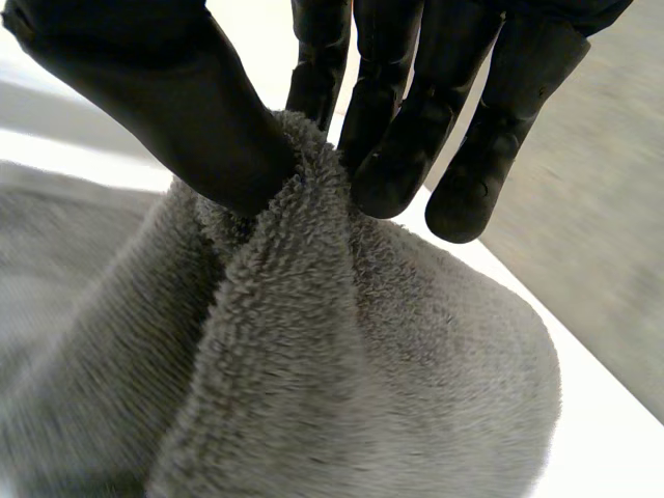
> Along the viewing direction, how far away is the point at (615, 145)? I need it in mm.
roughly 523 millimetres
> Find the distance between the point at (634, 48) and the camera. I need it in mm.
roughly 515 millimetres
> distance from the point at (635, 31) to the point at (634, 48)? I need it in mm.
roughly 21 millimetres
> is the point at (635, 31) further away than 400 millimetres from cam
yes
